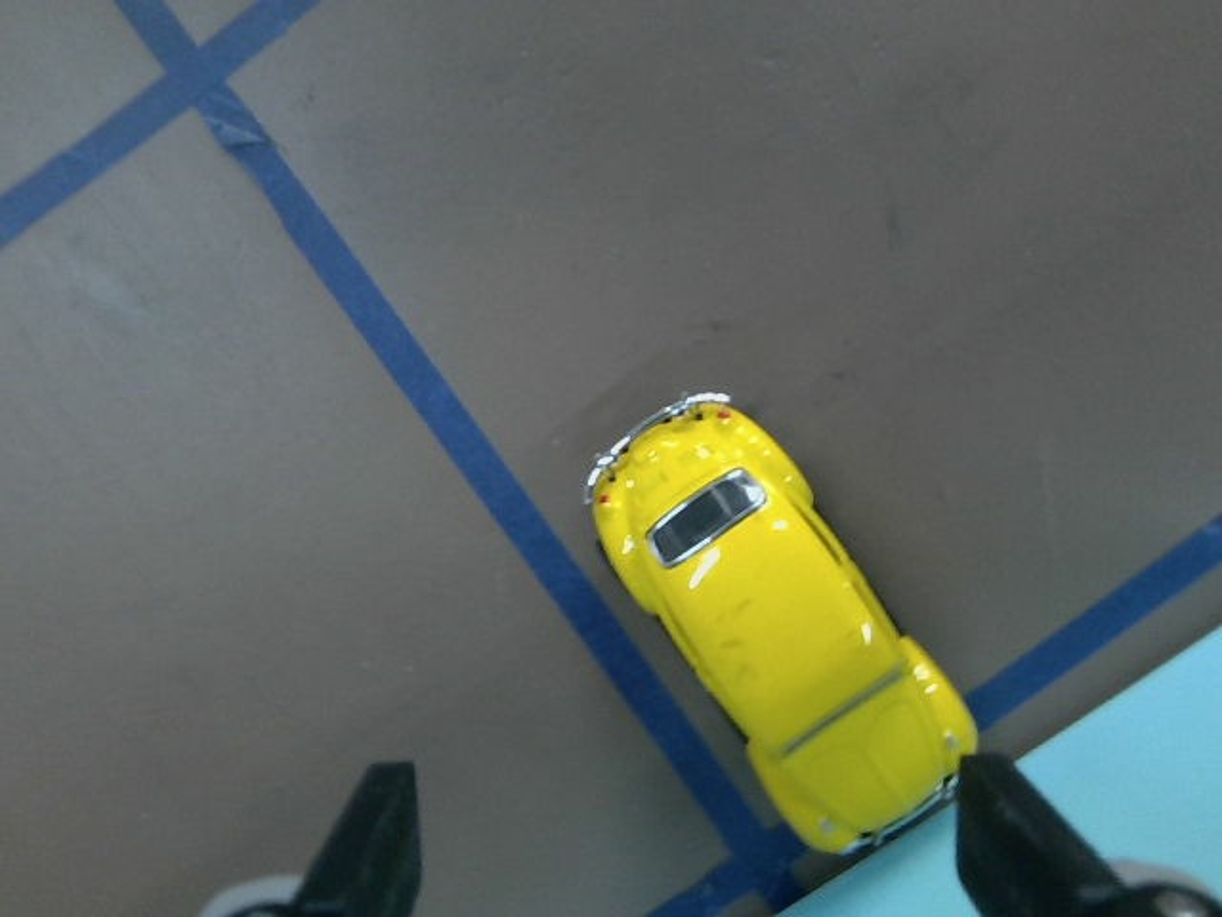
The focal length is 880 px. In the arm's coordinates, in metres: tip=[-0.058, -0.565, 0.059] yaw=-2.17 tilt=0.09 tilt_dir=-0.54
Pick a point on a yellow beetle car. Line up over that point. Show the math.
Yellow beetle car: pixel (715, 535)
Going straight down, the gripper lands at: (666, 695)
Offset right in the image ≈ 0.009 m
Offset up in the image ≈ 0.042 m
Image right, in the arm's axes = (cos(yaw), sin(yaw)) = (cos(-2.17), sin(-2.17)) = (-0.564, -0.826)
Image up, in the arm's axes = (-sin(yaw), cos(yaw)) = (0.826, -0.564)
Move = offset right * image right + offset up * image up = 0.009 * (-0.564, -0.826) + 0.042 * (0.826, -0.564) = (0.030, -0.031) m
Goal = tip + move = (-0.058, -0.565) + (0.030, -0.031) = (-0.028, -0.596) m
Distance to move = sqrt(0.030^2 + (-0.031)^2) = 0.043 m
Already lined up (within 0.02 m)? 0.043 >= 0.02, so no
